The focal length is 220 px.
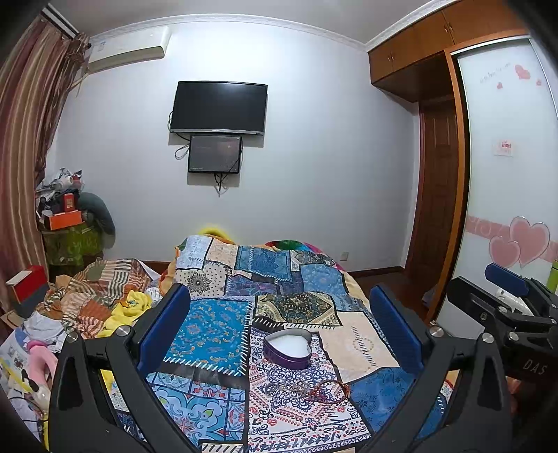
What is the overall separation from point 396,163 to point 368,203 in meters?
0.572

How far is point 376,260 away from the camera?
7.064 ft

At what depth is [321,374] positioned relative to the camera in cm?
31.5

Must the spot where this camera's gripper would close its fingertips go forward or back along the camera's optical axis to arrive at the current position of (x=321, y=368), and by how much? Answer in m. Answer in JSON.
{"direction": "forward", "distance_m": 0.193}

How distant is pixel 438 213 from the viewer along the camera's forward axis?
1.680 meters

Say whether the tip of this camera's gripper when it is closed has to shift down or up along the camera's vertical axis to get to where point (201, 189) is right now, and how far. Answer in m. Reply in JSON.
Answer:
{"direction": "up", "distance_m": 0.310}

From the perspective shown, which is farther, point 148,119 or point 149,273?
point 148,119

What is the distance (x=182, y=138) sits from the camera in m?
1.449

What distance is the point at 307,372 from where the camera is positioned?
318 mm

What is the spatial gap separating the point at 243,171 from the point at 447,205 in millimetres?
1873

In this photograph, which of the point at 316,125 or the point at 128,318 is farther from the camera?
the point at 316,125

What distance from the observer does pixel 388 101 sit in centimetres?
178.3

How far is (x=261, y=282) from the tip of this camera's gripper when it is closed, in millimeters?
730

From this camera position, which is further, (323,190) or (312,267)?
(323,190)

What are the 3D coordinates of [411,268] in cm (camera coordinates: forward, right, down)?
(202.0, 145.9, 48.9)

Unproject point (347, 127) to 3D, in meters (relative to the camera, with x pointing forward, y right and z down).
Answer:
(1.739, 0.614, -0.883)

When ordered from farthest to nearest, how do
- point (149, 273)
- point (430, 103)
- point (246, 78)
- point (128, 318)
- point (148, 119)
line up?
point (430, 103) > point (246, 78) > point (148, 119) > point (149, 273) > point (128, 318)

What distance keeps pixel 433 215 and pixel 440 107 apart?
3.747ft

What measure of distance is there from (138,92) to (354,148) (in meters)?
1.992

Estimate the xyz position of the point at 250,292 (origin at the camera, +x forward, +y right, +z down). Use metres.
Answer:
(0.650, -0.091, 0.215)

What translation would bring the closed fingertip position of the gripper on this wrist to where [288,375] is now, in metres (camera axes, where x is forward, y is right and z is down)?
(0.185, 0.015, 0.236)

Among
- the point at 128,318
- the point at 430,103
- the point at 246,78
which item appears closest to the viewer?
the point at 128,318

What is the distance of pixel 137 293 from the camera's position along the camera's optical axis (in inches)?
25.31

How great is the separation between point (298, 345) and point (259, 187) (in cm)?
141.5

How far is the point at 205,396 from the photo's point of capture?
0.249 meters

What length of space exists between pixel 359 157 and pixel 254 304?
1737mm

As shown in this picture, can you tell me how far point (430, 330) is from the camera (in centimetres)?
6.5
